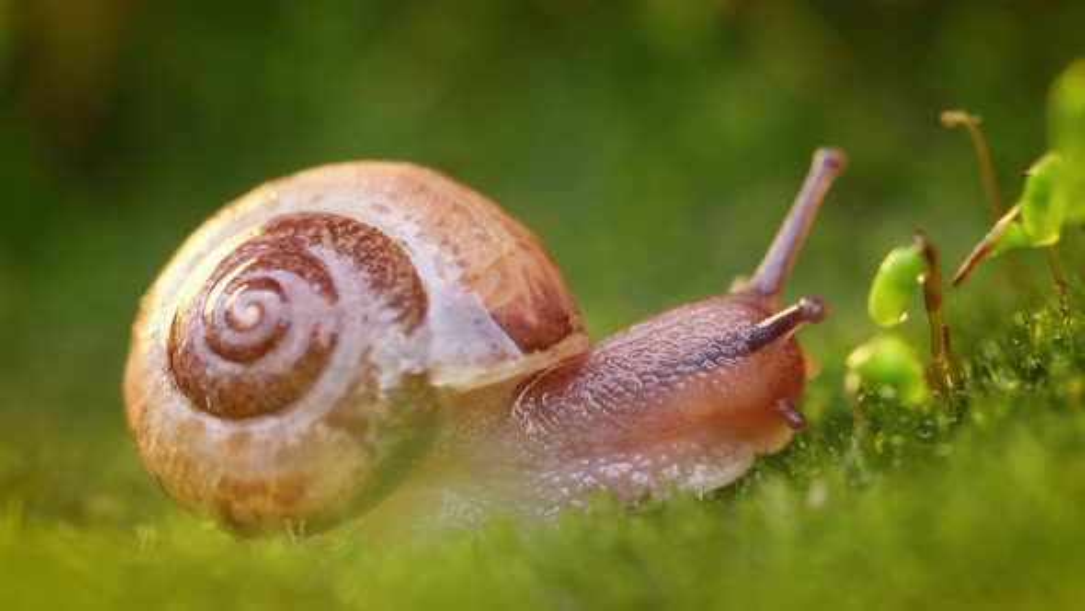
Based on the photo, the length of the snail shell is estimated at 1.6 cm.
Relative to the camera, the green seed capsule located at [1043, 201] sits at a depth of 5.6 cm.
